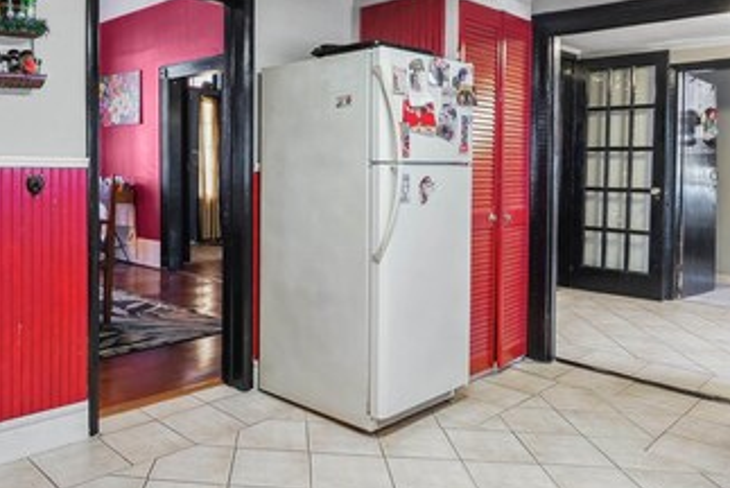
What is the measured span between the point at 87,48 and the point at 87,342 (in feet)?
4.15

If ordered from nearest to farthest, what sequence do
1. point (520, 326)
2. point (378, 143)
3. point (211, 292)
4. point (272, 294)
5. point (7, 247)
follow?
point (7, 247), point (378, 143), point (272, 294), point (520, 326), point (211, 292)

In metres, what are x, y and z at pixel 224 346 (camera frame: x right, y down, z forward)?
(-0.78, 0.56, 3.48)

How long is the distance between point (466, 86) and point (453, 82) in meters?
0.11

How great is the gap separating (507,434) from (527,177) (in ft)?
5.54

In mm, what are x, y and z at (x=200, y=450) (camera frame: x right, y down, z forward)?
(-700, 859, 2651)

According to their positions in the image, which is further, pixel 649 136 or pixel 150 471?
pixel 649 136

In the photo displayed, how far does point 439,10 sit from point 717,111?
4521mm

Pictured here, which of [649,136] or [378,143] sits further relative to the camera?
[649,136]

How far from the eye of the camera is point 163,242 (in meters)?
6.33

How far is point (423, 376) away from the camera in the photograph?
3.15 m

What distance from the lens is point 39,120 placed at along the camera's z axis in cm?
233

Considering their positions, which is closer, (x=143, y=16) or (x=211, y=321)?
(x=211, y=321)

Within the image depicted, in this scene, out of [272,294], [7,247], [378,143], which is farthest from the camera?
[272,294]

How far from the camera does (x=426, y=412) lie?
10.8 feet

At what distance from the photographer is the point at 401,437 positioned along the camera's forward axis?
2.99m

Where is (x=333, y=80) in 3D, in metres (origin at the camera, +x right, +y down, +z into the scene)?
(-0.16, -0.75, 2.90)

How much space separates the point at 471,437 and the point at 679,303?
386 cm

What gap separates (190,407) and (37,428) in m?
0.80

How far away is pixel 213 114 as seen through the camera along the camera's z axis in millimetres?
7651

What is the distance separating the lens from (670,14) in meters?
3.68

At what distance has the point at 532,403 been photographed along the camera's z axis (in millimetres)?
3541

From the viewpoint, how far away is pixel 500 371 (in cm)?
405
